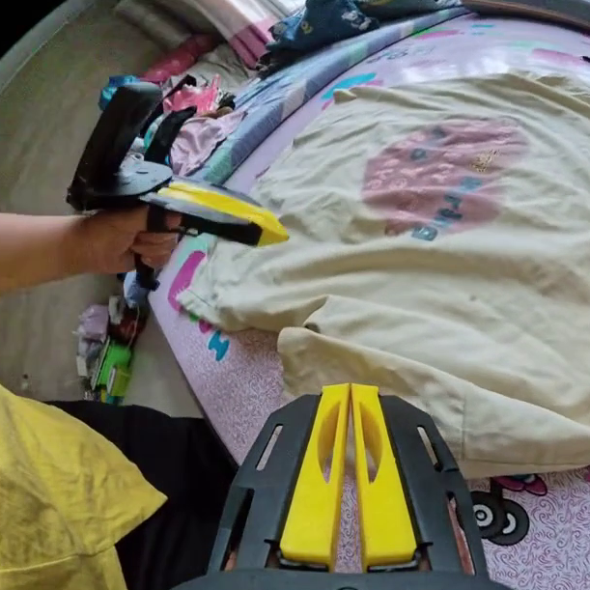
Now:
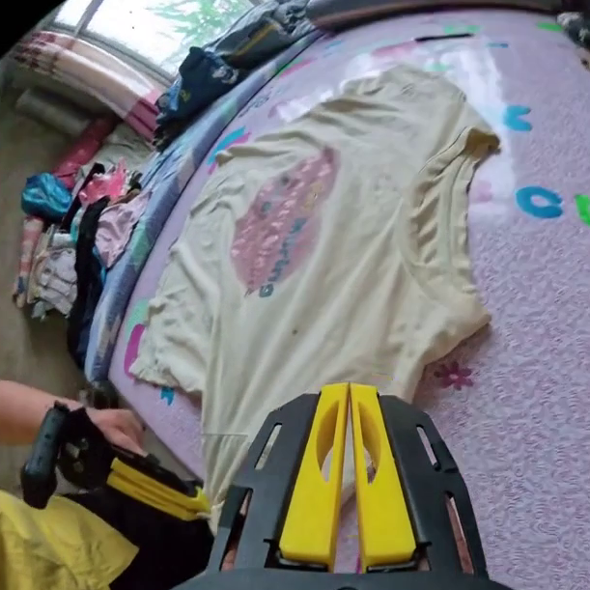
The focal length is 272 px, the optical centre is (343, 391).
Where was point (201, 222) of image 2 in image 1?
[307, 154]
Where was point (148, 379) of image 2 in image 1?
[197, 314]
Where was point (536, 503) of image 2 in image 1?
out of view
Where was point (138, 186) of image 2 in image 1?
[231, 105]
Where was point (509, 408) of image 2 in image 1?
out of view
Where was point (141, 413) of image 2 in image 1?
[177, 357]
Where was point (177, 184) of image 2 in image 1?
[281, 111]
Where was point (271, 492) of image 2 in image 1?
on the gripper
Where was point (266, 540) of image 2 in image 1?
on the gripper
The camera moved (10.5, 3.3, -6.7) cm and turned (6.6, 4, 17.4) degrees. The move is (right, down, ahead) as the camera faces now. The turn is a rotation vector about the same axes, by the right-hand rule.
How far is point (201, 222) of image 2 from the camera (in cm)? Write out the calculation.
In image 1: (307, 154)
Lens distortion: too large to triangulate
Depth by eye ≈ 49.8 cm
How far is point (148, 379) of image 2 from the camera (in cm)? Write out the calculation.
In image 1: (197, 314)
Lens distortion: too large to triangulate
Depth by eye ≈ 48.2 cm
